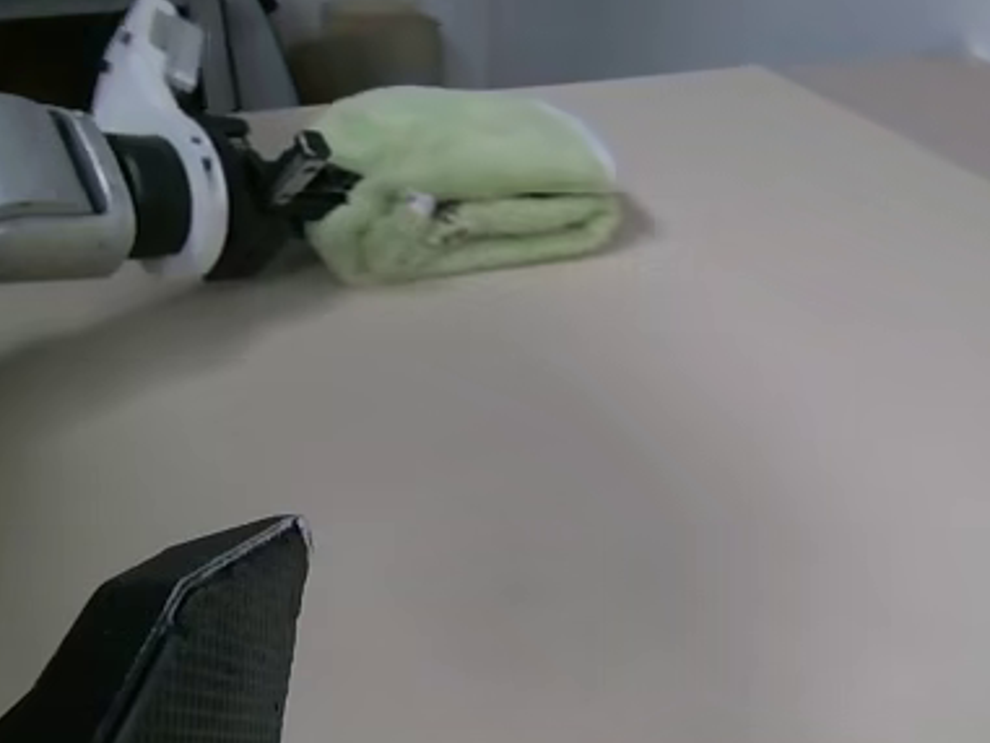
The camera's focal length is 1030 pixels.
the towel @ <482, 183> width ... 0.122 meters
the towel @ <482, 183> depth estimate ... 0.457 meters
